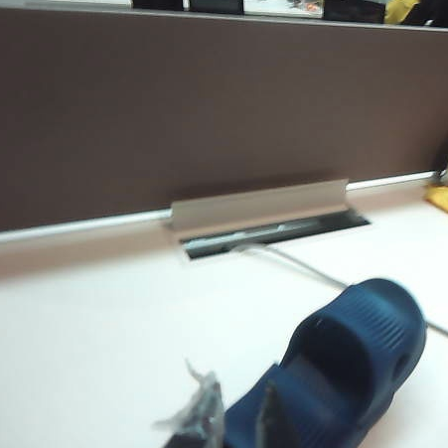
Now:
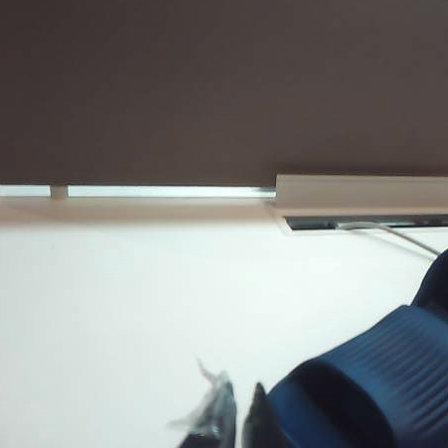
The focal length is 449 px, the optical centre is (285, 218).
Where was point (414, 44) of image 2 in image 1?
[287, 71]
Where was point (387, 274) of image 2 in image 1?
[272, 301]
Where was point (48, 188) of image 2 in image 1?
out of view
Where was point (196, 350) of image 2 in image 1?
[110, 422]
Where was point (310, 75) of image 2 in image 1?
[192, 110]
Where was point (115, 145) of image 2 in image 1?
[1, 198]
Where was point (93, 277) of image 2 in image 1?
[5, 355]
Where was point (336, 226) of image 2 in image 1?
[229, 250]
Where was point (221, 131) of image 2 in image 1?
[109, 170]
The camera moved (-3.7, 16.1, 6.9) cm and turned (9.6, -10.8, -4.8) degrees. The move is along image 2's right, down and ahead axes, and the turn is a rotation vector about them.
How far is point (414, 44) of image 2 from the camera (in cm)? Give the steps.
In image 1: (287, 71)
Lens distortion: small
Without the rotation = (287, 71) rotated by (-9.6, 10.8, 4.8) degrees = (380, 153)
Shift in y = 153 - 44 = 109 px
Pixels from centre = 153 - 218 = -65 px
Depth = (focal length * move down - pixels from centre * move ahead) / shift = (449 * 16.1 - (-65) * 6.9) / 109 = (7228.9 - (-448.5)) / 109 = 7677.4 / 109 = 70.4 cm
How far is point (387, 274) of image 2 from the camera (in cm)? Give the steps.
In image 1: (272, 301)
Lens distortion: small
Without the rotation = (272, 301) rotated by (-9.6, 10.8, 4.8) degrees = (348, 386)
Shift in y = 386 - 274 = 112 px
Pixels from centre = 386 - 218 = 168 px
Depth = (focal length * move down - pixels from centre * move ahead) / shift = (449 * 16.1 - 168 * 6.9) / 112 = (7228.9 - 1159.2) / 112 = 6069.7 / 112 = 54.2 cm
